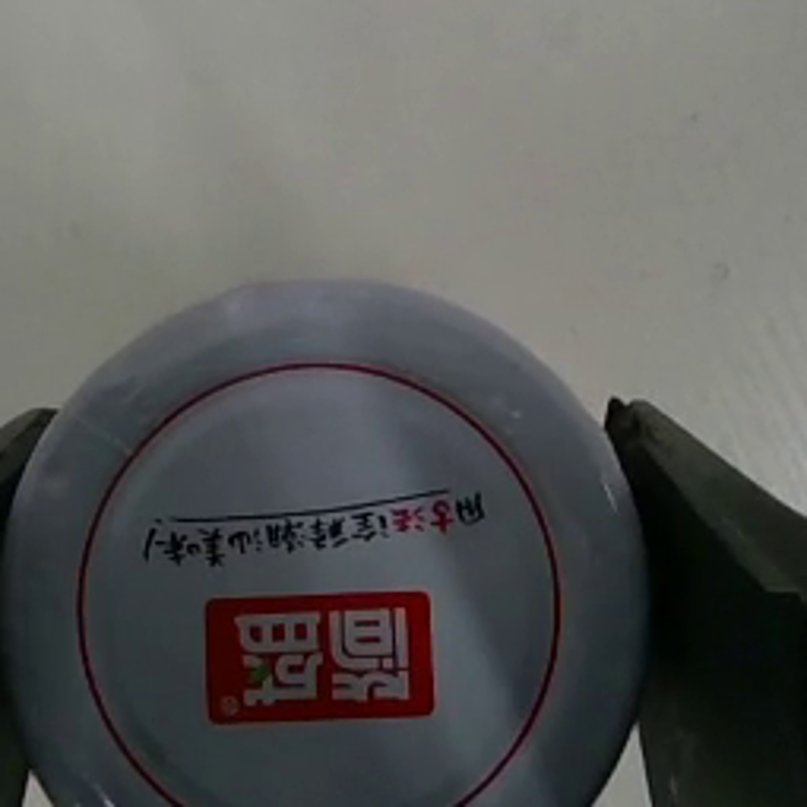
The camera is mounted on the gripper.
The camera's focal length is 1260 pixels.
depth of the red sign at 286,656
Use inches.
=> 4 inches
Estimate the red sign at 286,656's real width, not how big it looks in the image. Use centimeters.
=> 1 centimeter
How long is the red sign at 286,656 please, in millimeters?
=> 20 millimeters
